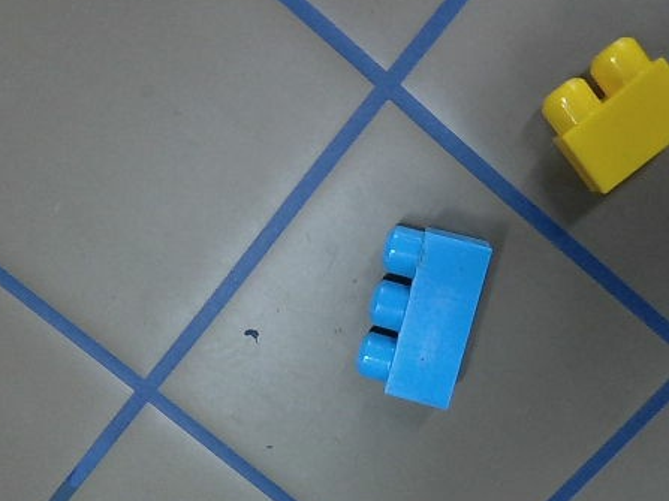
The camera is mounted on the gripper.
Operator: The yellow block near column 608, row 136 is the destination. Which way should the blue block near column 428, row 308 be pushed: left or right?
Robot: Right
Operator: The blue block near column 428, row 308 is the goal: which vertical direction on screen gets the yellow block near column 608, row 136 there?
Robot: Down
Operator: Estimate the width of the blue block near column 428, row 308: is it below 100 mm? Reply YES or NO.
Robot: YES
